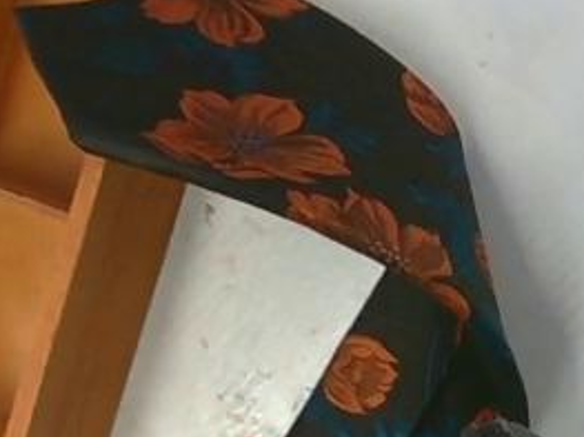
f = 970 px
**Question:** how much behind point [498, 9] is point [32, 236]
Measure in inches. Round it. Digits only.
**Answer:** 2

**Question:** Find the distance between point [431, 63] and the camera. Measure in inches. Round it. Digits only.
**Answer:** 11

**Question:** Estimate how far from the lens point [340, 415] is. Measure in inches. Round it. Digits only.
**Answer:** 11

**Question:** How far off is point [96, 347] from whoever took this picture (inches)? Round it. Digits only.
**Answer:** 11

**Question:** camera to point [303, 358] distance pls
Measure in inches. Round it. Digits only.
**Answer:** 12

**Question:** I want to know how far point [65, 318] is from the camera. Measure in inches. Round it. Digits only.
**Answer:** 11

